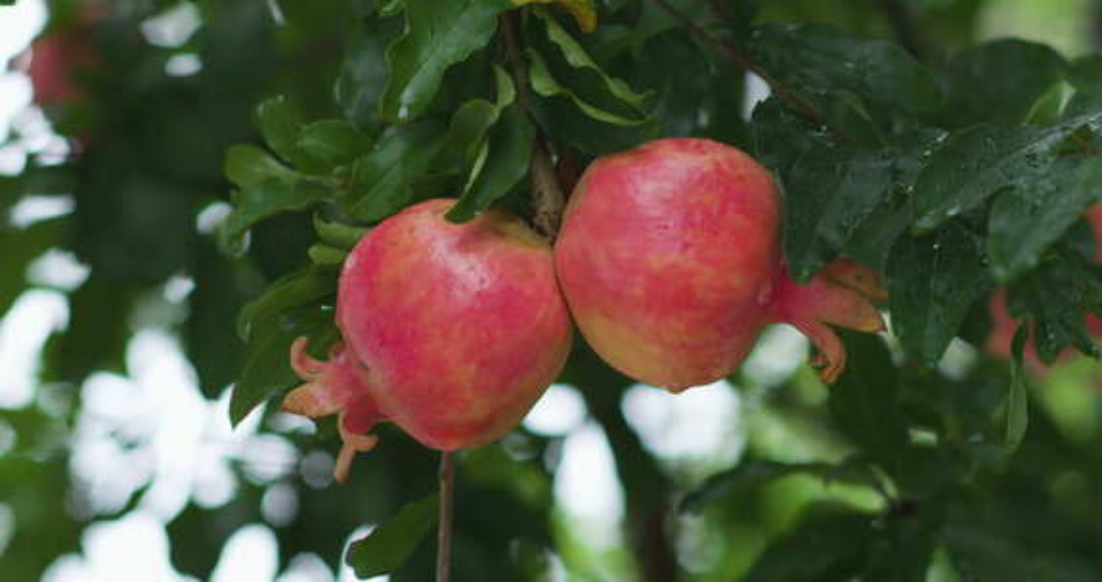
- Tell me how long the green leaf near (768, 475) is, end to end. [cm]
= 7.3
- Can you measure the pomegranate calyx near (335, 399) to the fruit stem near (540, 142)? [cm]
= 10.3
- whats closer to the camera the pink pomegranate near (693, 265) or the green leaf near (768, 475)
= pink pomegranate
